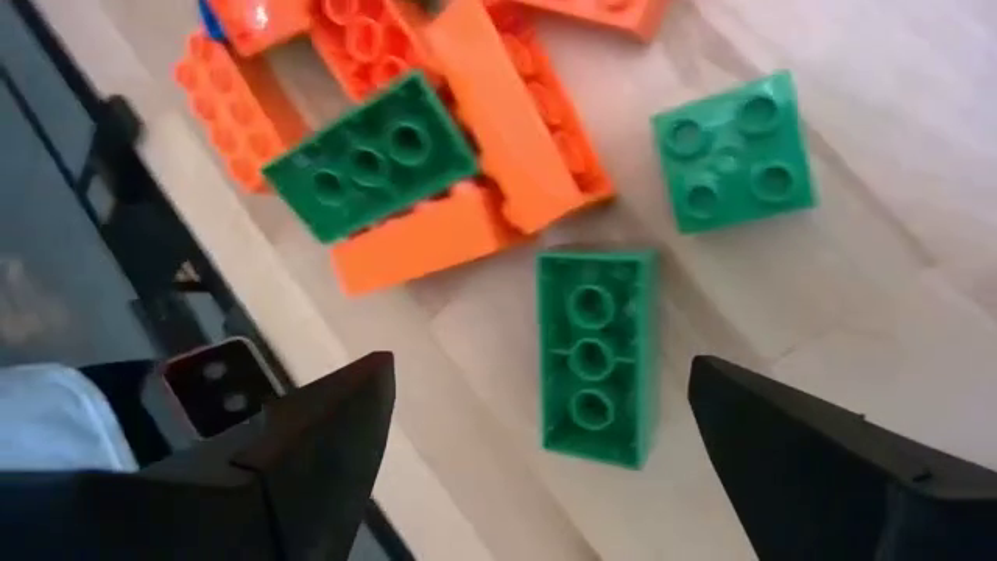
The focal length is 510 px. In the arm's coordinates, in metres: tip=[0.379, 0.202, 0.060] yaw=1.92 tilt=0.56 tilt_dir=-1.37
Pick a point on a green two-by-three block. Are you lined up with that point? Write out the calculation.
Green two-by-three block: pixel (594, 357)
Spot straight below the gripper: (611, 313)
Error right in the image ≈ -0.006 m
Error up in the image ≈ -0.016 m
Image right, in the arm's axes = (cos(yaw), sin(yaw)) = (cos(1.92), sin(1.92)) = (-0.342, 0.940)
Image up, in the arm's axes = (-sin(yaw), cos(yaw)) = (-0.940, -0.342)
Move = error right × image right + error up × image up = -0.006 × (-0.342, 0.940) + (-0.016) × (-0.940, -0.342) = (0.017, 0.000) m
Goal = tip + move = (0.379, 0.202) + (0.017, 0.000) = (0.396, 0.202) m
Distance to move = √(0.017² + 0.000²) = 0.017 m
Lined up (within 0.02 m)? 0.017 < 0.02, so yes
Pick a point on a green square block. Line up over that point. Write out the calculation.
Green square block: pixel (732, 151)
Spot straight below the gripper: (611, 313)
Error right in the image ≈ 0.026 m
Error up in the image ≈ 0.044 m
Image right, in the arm's axes = (cos(yaw), sin(yaw)) = (cos(1.92), sin(1.92)) = (-0.342, 0.940)
Image up, in the arm's axes = (-sin(yaw), cos(yaw)) = (-0.940, -0.342)
Move = error right × image right + error up × image up = 0.026 × (-0.342, 0.940) + 0.044 × (-0.940, -0.342) = (-0.050, 0.009) m
Goal = tip + move = (0.379, 0.202) + (-0.050, 0.009) = (0.329, 0.211) m
Distance to move = √((-0.050)² + 0.009²) = 0.051 m
Lined up before moving (within 0.02 m)? 0.051 ≥ 0.02, so no
